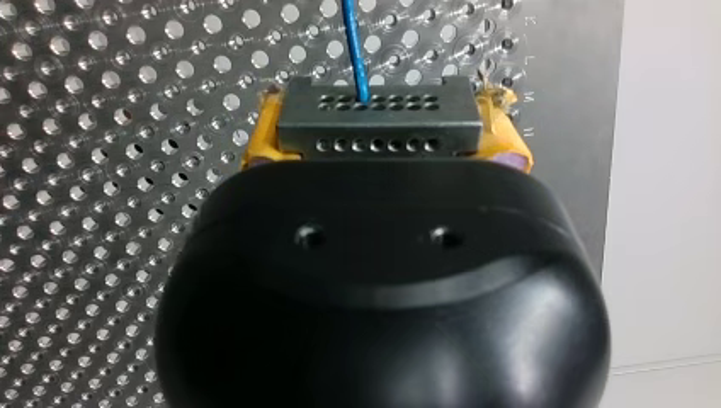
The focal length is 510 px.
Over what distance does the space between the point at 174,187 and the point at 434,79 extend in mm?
163

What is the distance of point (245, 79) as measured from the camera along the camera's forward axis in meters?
0.278

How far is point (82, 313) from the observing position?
0.336 meters

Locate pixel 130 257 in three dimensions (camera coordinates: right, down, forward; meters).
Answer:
(-0.144, 0.030, 0.320)

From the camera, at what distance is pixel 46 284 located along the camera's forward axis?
326 mm

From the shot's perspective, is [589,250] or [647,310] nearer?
[589,250]

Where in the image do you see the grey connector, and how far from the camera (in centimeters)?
[378, 128], 12.1 centimeters

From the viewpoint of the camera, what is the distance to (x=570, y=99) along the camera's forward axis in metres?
0.288

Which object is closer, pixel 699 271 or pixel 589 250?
pixel 589 250

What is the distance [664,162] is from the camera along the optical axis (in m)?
1.041

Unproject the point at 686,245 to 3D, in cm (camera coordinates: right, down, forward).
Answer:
(72.4, 8.1, 113.4)

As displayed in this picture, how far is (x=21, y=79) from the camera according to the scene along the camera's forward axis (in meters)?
0.272

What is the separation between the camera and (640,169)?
41.22 inches

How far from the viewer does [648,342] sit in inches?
49.37

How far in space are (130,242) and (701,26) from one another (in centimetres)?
103.6

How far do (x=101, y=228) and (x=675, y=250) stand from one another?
1.198m

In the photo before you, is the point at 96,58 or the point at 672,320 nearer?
the point at 96,58

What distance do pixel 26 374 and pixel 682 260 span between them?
1.248m
